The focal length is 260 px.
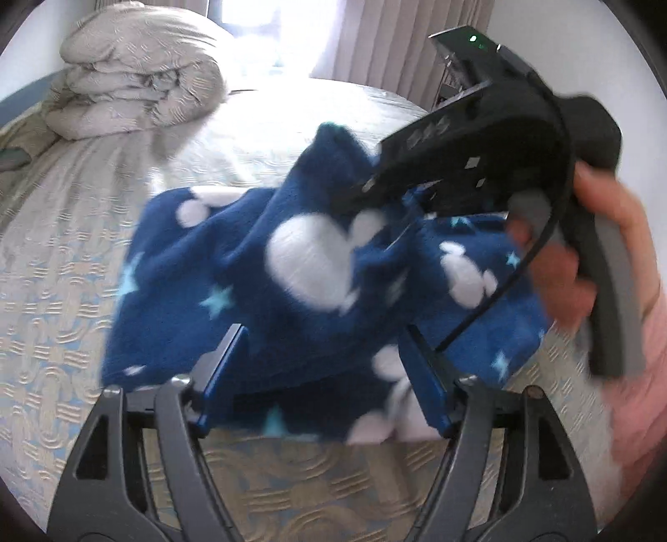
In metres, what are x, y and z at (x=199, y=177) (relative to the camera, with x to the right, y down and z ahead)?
(-0.195, -0.141, 0.346)

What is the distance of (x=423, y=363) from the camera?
0.295 feet

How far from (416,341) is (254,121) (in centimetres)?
60.9

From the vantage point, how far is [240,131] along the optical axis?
0.48 meters

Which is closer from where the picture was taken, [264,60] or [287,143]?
[287,143]

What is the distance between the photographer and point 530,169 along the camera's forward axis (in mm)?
67

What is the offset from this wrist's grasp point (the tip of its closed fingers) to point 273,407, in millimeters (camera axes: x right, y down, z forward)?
(-37, 65, 33)

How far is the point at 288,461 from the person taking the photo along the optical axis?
0.498 ft

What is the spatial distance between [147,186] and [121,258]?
14.9 cm

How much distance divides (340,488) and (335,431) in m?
0.05

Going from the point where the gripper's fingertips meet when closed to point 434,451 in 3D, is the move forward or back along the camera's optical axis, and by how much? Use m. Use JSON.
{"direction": "forward", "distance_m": 0.037}

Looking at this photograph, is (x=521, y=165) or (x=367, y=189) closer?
(x=521, y=165)

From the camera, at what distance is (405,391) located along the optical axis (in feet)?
0.58

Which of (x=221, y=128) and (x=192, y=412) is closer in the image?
(x=192, y=412)

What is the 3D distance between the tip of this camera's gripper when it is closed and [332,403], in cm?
7.5

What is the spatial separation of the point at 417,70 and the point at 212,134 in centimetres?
223.0

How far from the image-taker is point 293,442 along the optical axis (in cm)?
15.9

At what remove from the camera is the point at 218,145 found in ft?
1.39

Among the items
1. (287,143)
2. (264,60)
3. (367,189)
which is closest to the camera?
(367,189)

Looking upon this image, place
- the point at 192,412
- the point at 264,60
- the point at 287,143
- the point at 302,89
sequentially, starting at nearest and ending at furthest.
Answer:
1. the point at 192,412
2. the point at 287,143
3. the point at 302,89
4. the point at 264,60

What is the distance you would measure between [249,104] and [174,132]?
0.891 feet

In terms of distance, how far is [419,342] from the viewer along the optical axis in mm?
101

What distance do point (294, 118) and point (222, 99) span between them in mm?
235

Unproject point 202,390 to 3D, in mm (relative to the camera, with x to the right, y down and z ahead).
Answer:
(-40, 40, 70)

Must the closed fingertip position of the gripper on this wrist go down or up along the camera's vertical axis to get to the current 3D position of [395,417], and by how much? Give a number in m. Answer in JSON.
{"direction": "down", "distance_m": 0.078}

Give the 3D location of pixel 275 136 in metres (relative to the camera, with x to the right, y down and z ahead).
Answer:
(-0.102, -0.275, 0.476)

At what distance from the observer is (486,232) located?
0.31m
